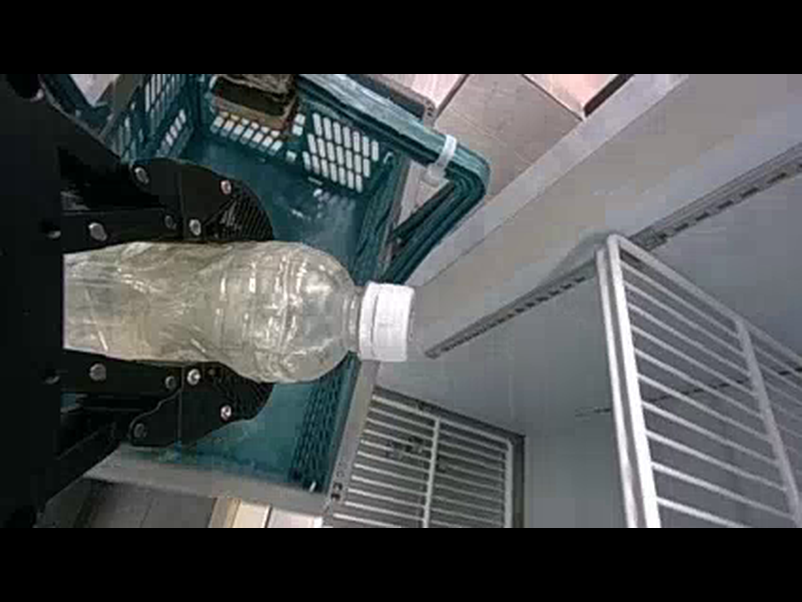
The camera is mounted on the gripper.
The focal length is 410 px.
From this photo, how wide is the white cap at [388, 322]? 0.017 m
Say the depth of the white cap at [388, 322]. 0.144 m
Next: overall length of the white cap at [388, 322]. 0.028 m
